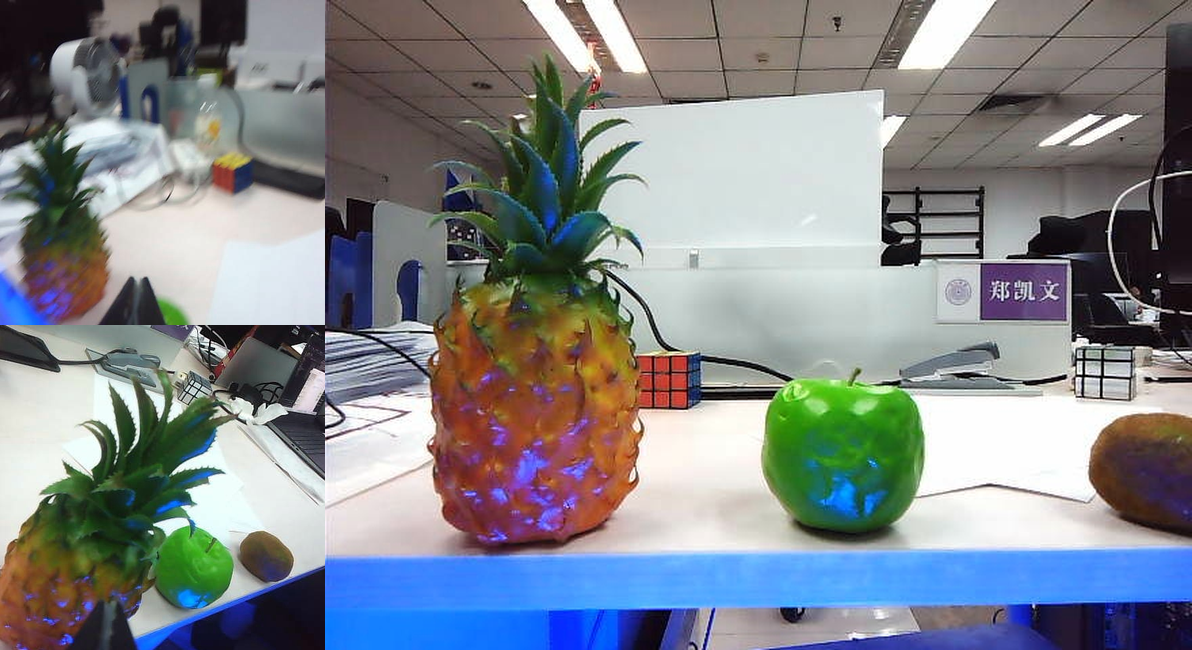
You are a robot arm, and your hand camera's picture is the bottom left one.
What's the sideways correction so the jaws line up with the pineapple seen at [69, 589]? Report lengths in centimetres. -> left: 3.5 cm
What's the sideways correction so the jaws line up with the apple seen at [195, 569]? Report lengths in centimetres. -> right: 5.5 cm
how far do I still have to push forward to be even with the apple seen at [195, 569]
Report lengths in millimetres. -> about 181 mm
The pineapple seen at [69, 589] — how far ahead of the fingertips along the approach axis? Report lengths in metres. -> about 0.083 m
